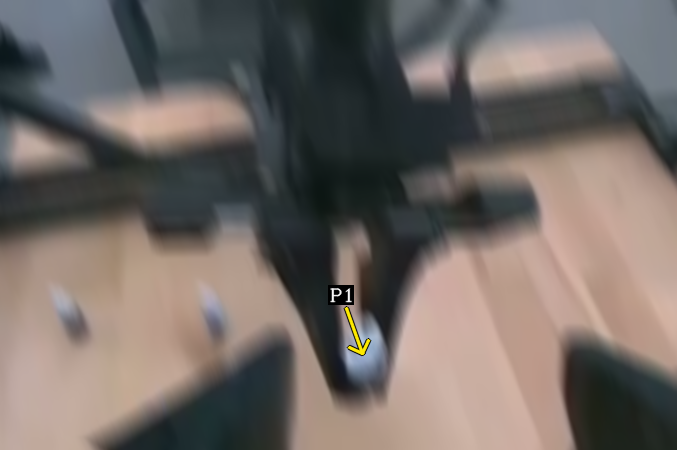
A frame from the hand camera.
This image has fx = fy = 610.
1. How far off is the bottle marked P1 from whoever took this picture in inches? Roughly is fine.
About 10 in
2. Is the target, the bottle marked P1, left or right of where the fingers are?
Left
